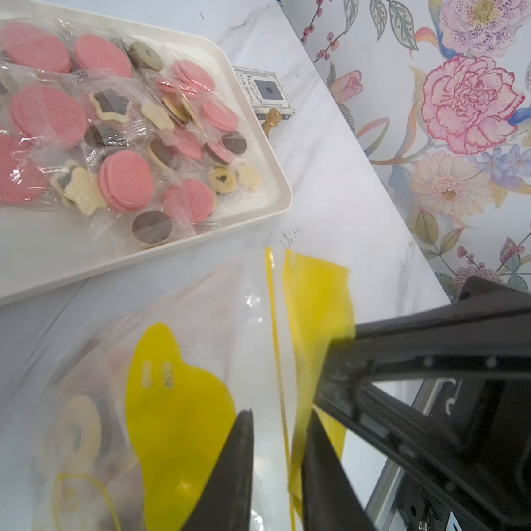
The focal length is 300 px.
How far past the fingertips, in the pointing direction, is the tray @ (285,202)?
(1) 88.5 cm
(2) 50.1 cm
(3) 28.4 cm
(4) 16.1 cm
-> 3
